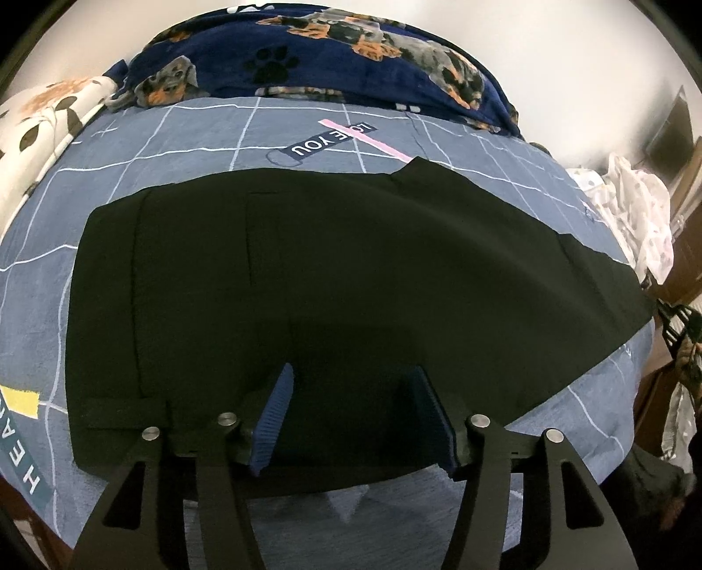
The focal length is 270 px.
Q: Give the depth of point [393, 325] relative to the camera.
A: Looks like 5.5 inches.
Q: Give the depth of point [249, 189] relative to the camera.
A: Looks like 5.7 inches.
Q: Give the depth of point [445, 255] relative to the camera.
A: Looks like 6.8 inches.
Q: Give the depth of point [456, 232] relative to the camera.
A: Looks like 7.3 inches.
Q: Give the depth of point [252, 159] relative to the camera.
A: Looks like 8.6 inches.
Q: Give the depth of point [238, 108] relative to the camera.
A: Looks like 10.8 inches.
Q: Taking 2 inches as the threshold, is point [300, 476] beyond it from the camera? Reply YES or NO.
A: YES.
